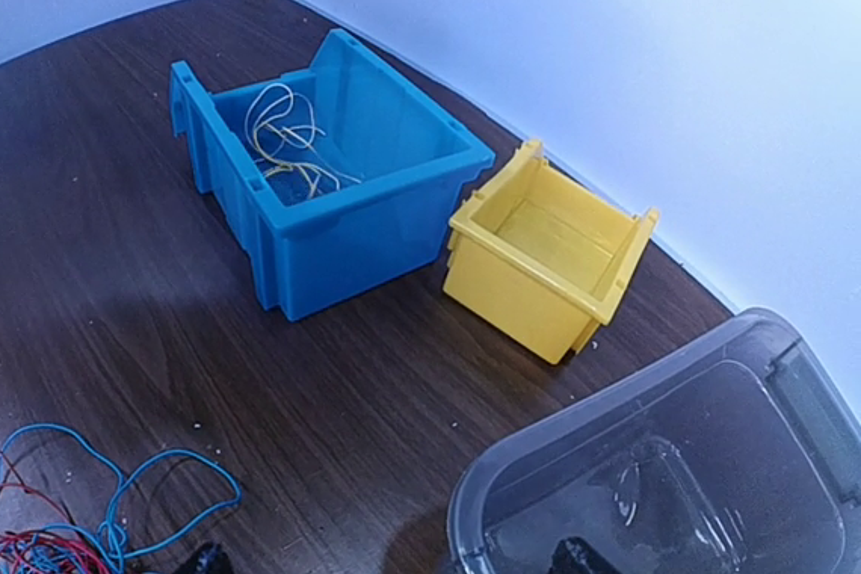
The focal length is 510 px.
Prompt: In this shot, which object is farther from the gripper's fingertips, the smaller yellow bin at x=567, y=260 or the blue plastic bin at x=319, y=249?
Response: The smaller yellow bin.

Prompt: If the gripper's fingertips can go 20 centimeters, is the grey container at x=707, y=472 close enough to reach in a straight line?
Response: No.

